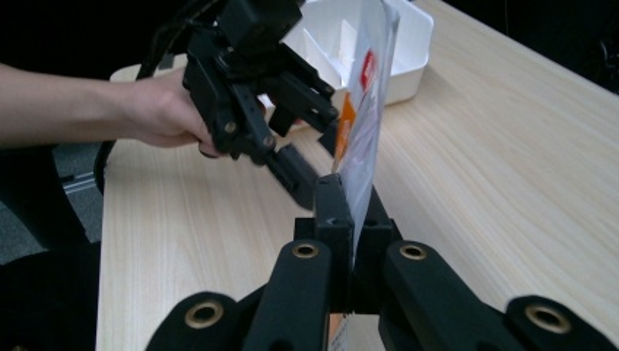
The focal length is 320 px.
Of pixel (238, 94) and pixel (63, 113), nearest the camera position is pixel (238, 94).
Pixel (281, 208) sits 31 cm from the camera.
Pixel (86, 209) appears at a camera distance of 112 cm.
Between pixel (327, 100) and pixel (508, 141), the nearer to the camera turns out to be pixel (327, 100).
In this image, the depth of pixel (250, 65) is roughly 21 cm.
The Euclidean distance from pixel (86, 209) to pixel (508, 141) measures 129 cm.
